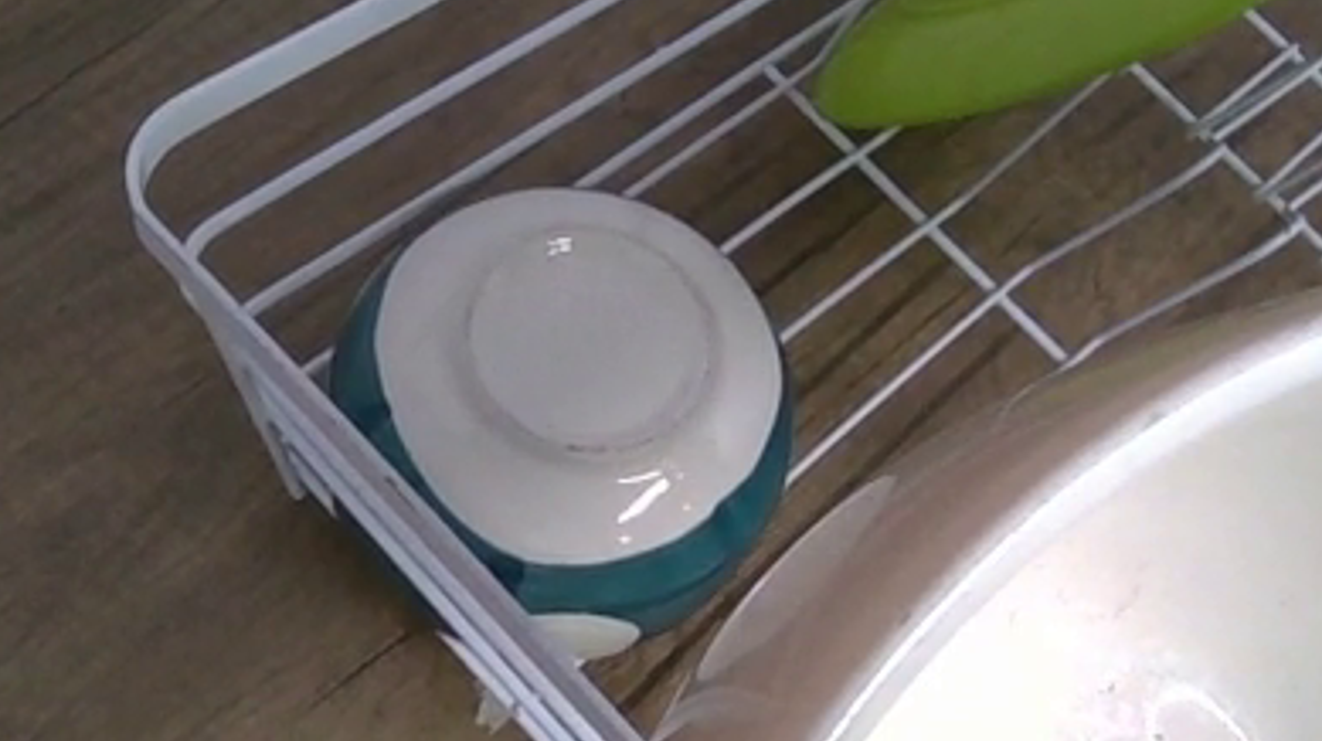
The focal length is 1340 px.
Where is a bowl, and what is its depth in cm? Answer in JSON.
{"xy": [559, 365], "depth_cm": 28.5}
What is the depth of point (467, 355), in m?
0.284
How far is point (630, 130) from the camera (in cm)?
41.6
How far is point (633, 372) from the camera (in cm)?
28.8
